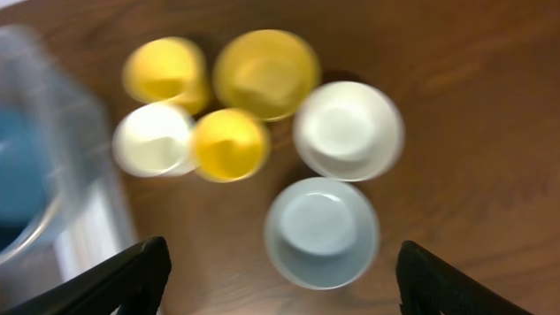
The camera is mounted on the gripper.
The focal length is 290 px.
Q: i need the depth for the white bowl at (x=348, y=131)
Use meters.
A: approximately 0.382m
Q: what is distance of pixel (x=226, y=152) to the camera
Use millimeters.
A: approximately 377mm
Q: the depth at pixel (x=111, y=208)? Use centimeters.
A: approximately 36.4cm
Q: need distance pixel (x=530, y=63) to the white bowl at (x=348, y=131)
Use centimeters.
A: approximately 27.2cm
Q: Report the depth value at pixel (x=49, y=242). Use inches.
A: approximately 14.1in
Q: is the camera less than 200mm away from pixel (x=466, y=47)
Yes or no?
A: no
